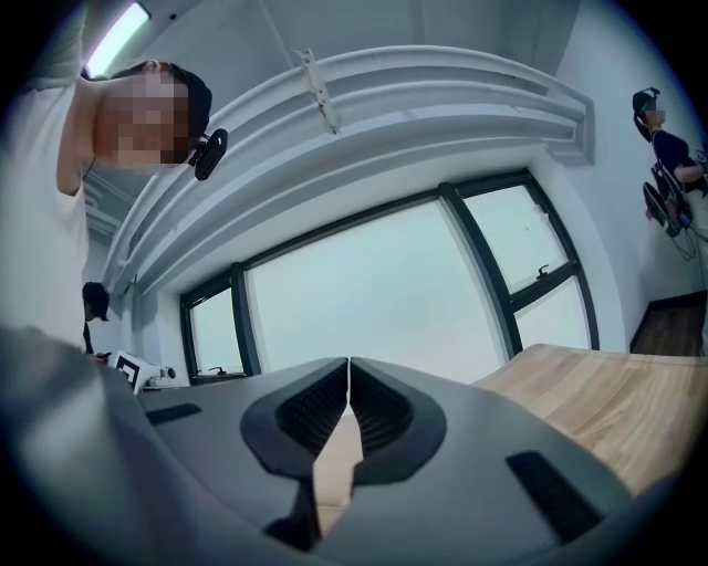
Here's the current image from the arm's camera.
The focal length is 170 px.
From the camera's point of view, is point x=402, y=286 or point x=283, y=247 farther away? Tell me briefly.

point x=283, y=247

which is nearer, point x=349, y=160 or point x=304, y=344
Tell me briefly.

Point x=349, y=160.

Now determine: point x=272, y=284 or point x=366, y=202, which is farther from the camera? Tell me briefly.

That's point x=272, y=284.

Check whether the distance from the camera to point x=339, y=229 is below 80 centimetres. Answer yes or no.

No.

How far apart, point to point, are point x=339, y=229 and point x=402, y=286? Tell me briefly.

About 57.8 centimetres, straight-line.

